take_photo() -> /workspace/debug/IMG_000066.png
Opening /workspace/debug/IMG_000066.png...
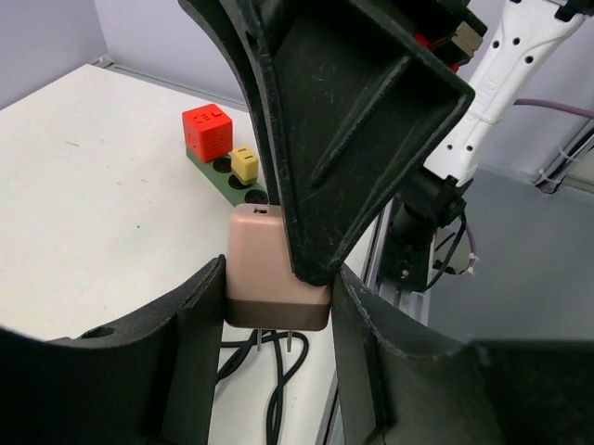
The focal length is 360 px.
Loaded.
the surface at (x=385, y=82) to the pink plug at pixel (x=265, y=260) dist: 6.9 cm
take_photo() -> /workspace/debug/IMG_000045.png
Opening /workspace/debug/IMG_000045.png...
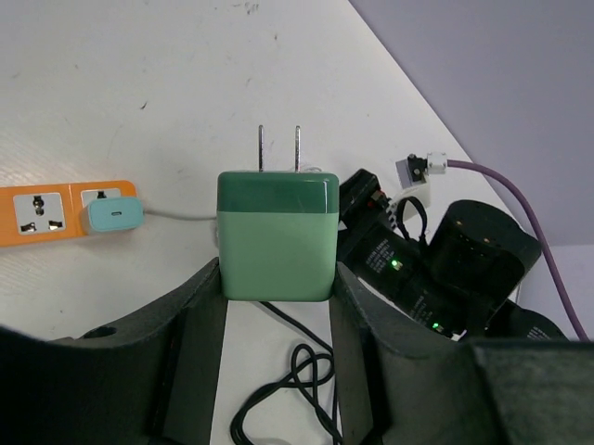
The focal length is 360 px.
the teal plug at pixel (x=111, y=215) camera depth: 30.4 cm
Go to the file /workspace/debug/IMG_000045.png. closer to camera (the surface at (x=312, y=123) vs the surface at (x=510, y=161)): The surface at (x=312, y=123)
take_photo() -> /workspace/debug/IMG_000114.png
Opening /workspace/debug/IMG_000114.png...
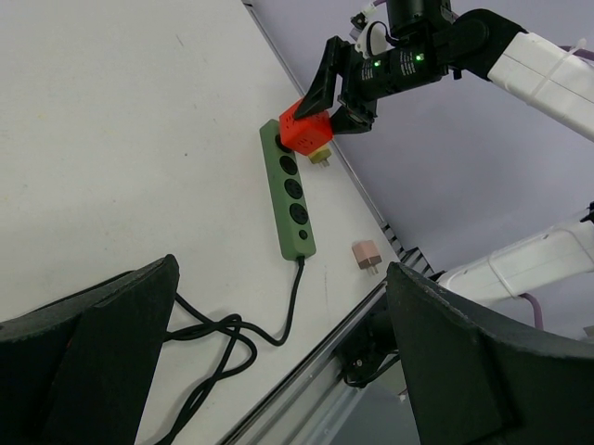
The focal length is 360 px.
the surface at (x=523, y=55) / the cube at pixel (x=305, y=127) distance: 28.2 cm
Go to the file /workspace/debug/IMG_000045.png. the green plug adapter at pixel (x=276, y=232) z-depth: 12.4 cm
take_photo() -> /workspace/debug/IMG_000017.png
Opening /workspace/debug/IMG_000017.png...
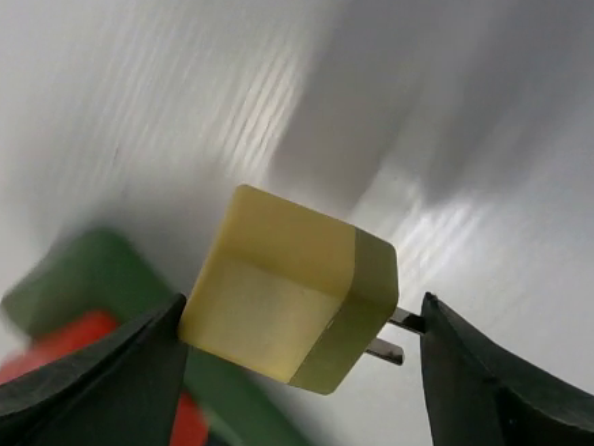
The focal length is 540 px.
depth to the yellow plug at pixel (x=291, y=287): 11.9 cm
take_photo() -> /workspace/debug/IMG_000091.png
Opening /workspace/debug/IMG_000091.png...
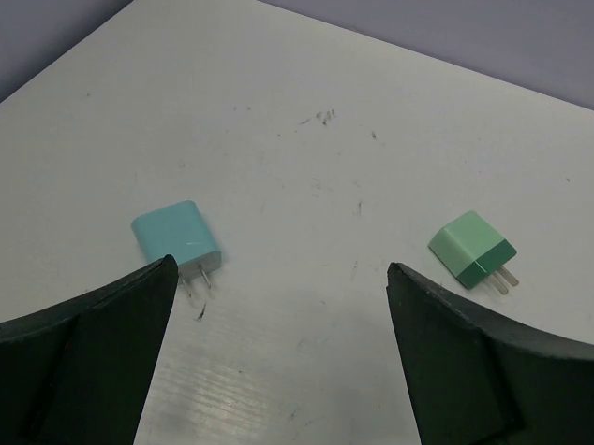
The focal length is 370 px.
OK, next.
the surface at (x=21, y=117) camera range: 28.5 cm
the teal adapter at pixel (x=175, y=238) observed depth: 22.3 cm
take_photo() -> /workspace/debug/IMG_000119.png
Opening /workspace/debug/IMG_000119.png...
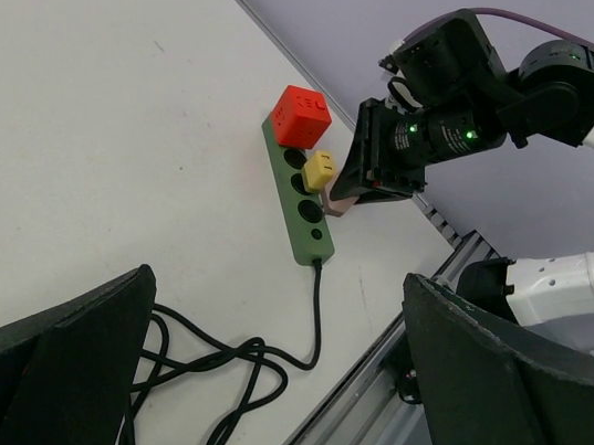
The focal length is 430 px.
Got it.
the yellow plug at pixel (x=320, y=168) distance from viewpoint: 55.4 cm
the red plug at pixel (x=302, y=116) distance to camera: 57.2 cm
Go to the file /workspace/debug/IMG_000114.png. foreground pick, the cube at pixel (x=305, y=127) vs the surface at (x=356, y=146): The cube at pixel (x=305, y=127)
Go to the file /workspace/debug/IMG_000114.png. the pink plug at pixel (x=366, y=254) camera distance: 64.6 cm
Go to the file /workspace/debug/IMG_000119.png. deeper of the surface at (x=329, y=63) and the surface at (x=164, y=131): The surface at (x=329, y=63)
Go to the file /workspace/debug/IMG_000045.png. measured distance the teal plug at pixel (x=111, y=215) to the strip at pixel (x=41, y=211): 6.4 cm
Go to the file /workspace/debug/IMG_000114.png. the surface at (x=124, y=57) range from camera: 50.8 cm
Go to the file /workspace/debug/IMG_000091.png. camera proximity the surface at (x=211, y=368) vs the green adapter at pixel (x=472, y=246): The surface at (x=211, y=368)
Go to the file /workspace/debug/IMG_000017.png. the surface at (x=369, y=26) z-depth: 14.3 cm
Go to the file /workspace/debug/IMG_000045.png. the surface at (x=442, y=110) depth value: 72.5 cm
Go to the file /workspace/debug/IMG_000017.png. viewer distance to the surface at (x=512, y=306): 17.7 cm
